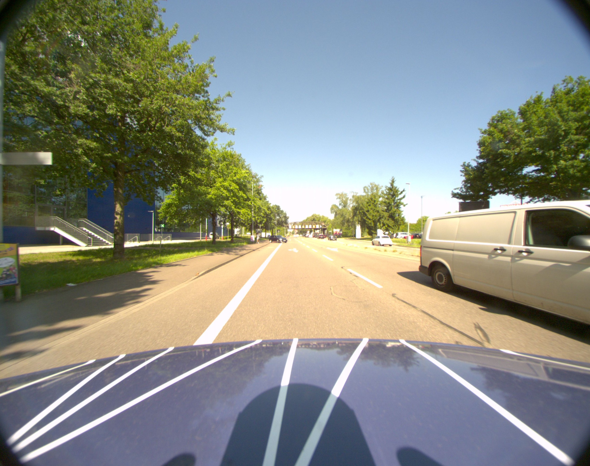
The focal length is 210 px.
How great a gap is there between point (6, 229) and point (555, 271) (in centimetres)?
3150

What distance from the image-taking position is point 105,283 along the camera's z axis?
264 inches

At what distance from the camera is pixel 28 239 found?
18883 millimetres

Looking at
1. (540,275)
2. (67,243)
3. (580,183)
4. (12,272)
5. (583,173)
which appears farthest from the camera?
(67,243)

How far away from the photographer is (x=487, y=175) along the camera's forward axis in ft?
57.8

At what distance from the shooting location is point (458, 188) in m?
21.0

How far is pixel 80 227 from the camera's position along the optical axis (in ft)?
73.5

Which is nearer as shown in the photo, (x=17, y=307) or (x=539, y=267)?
(x=539, y=267)

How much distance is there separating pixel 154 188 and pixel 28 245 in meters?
14.8

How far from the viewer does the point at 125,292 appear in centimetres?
585

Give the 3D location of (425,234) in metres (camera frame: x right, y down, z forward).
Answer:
(3.54, -0.01, 5.69)

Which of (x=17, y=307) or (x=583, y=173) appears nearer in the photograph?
(x=17, y=307)

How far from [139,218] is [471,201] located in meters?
45.4

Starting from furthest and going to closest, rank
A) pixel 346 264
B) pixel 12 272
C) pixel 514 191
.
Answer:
pixel 514 191
pixel 346 264
pixel 12 272

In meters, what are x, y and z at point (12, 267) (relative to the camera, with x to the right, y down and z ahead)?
(-6.00, 0.67, 4.38)

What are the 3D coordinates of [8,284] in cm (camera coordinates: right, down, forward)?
(-596, 103, 430)

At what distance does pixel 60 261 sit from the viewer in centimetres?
1205

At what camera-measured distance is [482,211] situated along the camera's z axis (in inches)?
771

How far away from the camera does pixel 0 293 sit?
4.16 metres

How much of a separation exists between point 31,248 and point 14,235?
2597 mm

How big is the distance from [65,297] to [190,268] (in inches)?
170

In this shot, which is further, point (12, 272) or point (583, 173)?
point (583, 173)

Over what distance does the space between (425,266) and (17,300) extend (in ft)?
31.2
